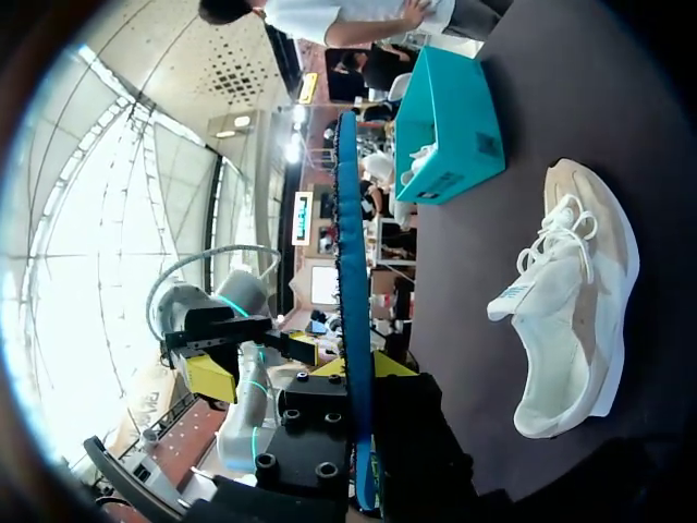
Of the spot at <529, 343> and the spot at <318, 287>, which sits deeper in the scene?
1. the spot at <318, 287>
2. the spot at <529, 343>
1. the spot at <318, 287>
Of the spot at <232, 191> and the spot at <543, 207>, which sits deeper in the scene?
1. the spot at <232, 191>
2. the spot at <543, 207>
1. the spot at <232, 191>
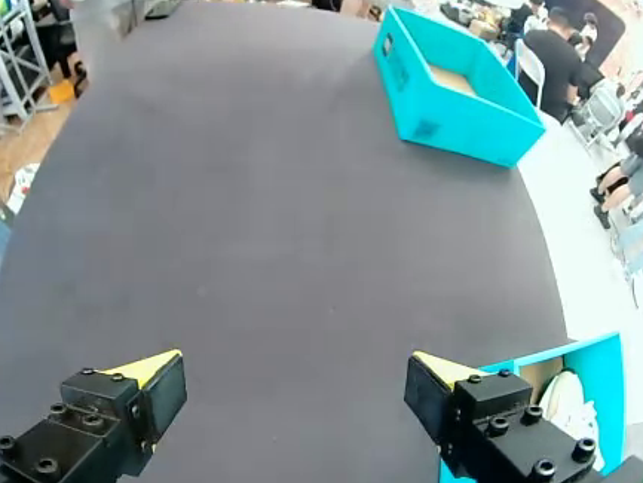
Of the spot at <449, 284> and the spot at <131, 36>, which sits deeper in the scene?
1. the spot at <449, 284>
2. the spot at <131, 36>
2. the spot at <131, 36>
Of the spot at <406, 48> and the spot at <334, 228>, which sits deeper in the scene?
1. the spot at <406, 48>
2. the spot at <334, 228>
1. the spot at <406, 48>
